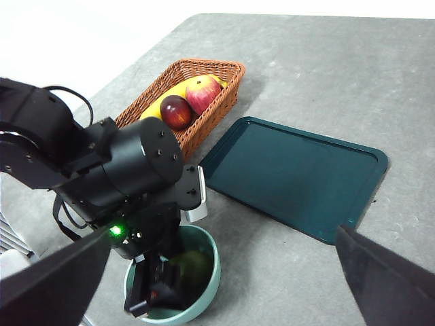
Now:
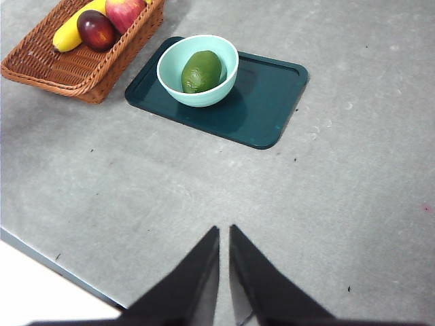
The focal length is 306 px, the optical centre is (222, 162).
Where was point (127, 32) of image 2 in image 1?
[202, 116]
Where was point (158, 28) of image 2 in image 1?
[231, 108]
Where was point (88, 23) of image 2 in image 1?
[169, 106]
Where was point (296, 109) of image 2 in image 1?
[374, 200]
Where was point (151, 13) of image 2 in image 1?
[226, 96]
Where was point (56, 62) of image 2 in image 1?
hidden
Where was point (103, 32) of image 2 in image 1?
[181, 115]
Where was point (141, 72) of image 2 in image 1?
[212, 150]
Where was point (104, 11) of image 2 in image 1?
[184, 96]
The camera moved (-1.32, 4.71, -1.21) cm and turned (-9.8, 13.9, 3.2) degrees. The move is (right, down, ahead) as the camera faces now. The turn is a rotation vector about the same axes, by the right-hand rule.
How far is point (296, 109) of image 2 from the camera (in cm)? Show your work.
Match in image 1: (374, 200)
Lens distortion: small
Without the rotation = (374, 200) rotated by (9.8, -13.9, -3.2) degrees = (290, 140)
Disparity in y = 140 − 109 = 31 px
Pixels from centre = 140 − 162 = -22 px
Depth = (focal length × move down − pixels from centre × move ahead) ÷ disparity = (306 × 4.71 − (-22) × (-1.21)) ÷ 31 = (1441.26 − 26.62) ÷ 31 = 1414.64 ÷ 31 = 45.6 cm
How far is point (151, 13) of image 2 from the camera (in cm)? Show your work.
Match in image 1: (226, 96)
Lens distortion: small
Without the rotation = (226, 96) rotated by (9.8, -13.9, -3.2) degrees = (143, 38)
Disparity in y = 38 − 13 = 25 px
Pixels from centre = 38 − 162 = -124 px
Depth = (focal length × move down − pixels from centre × move ahead) ÷ disparity = (306 × 4.71 − (-124) × (-1.21)) ÷ 25 = (1441.26 − 150.04) ÷ 25 = 1291.22 ÷ 25 = 51.6 cm
